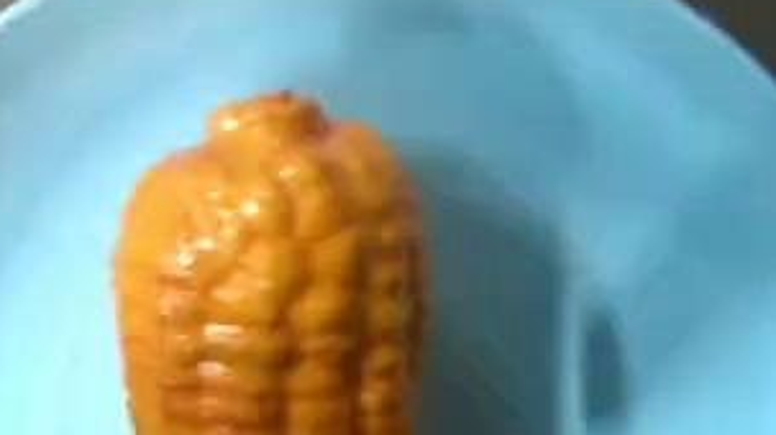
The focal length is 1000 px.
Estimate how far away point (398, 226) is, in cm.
13.7
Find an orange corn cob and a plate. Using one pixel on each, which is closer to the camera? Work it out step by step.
Orange corn cob: at (270, 290), depth ≈ 12.8 cm
Plate: at (669, 298), depth ≈ 17.3 cm
Comparison: 12.8 < 17.3
Closer: orange corn cob
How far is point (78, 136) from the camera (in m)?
0.163
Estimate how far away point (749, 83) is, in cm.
15.7
